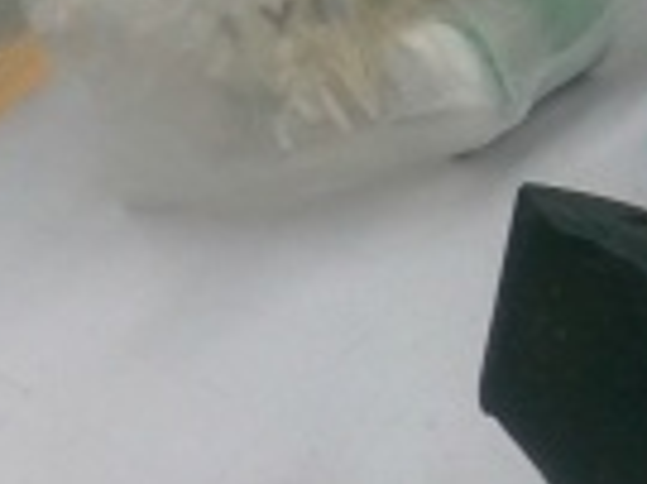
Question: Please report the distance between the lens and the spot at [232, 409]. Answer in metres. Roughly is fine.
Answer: 0.29 metres

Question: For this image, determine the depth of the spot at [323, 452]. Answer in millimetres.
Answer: 273 millimetres

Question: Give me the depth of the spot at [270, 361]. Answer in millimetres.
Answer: 302 millimetres

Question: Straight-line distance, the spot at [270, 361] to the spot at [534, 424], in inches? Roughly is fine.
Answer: 8 inches

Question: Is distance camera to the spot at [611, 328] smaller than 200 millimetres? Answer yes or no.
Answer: yes

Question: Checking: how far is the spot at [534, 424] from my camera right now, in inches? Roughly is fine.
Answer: 4 inches

